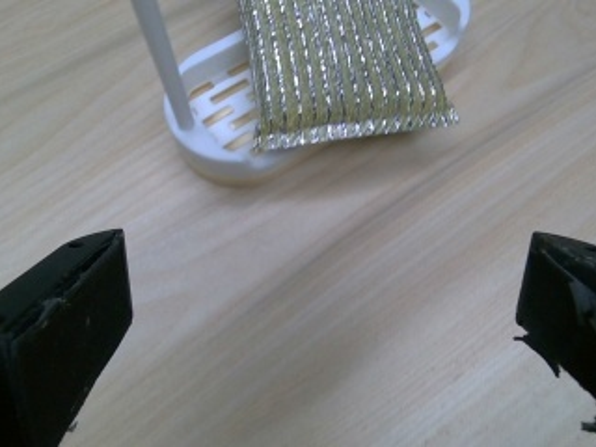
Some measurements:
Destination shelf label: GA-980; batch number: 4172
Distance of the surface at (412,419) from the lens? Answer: 16.8 cm
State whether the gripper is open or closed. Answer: Open.
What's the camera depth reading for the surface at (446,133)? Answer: 21.4 cm
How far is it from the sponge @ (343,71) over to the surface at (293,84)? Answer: 2.4 cm
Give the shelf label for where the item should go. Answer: The item should go to the shelf labelled GA-980.
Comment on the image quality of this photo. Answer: Slightly soft and grainy, with even lighting.
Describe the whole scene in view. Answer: A shiny, ribbed silver and gold scrubbing pad rests on a white slotted plastic holder at the top of the view. The holder sits on a light wood-grain surface. Two black gripper fingers show at the left and right edges, with empty surface between them.
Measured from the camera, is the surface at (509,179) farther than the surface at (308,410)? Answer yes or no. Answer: Yes
